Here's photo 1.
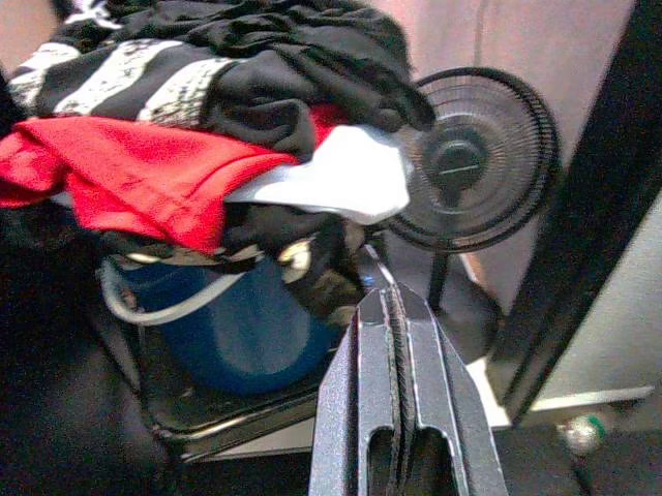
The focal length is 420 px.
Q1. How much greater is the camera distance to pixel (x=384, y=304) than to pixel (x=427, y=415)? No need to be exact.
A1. 3 centimetres

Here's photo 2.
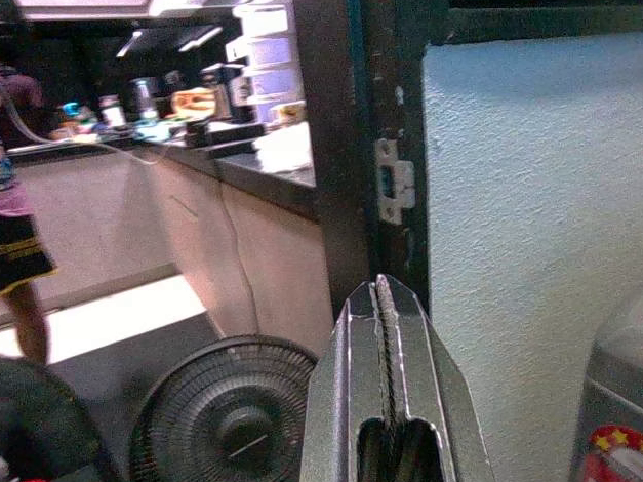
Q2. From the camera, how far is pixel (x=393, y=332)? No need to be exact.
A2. 8 centimetres

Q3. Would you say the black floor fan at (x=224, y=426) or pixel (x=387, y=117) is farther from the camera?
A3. The black floor fan at (x=224, y=426)

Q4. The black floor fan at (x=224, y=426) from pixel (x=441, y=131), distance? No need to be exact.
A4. 55 centimetres

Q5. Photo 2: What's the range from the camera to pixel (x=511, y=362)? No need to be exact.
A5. 49 centimetres

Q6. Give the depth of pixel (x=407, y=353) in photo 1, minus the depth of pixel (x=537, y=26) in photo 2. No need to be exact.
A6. -28 centimetres

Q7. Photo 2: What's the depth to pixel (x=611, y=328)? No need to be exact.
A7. 32 centimetres

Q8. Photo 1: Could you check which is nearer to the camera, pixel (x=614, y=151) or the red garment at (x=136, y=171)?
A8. The red garment at (x=136, y=171)

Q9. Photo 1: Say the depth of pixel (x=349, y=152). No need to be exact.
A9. 31 centimetres

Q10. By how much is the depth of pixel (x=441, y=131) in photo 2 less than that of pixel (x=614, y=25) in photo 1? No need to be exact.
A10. 24 centimetres

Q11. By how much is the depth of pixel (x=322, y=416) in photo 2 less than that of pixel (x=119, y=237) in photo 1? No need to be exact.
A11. 22 centimetres

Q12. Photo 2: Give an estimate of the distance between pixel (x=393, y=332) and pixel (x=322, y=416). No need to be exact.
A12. 2 centimetres

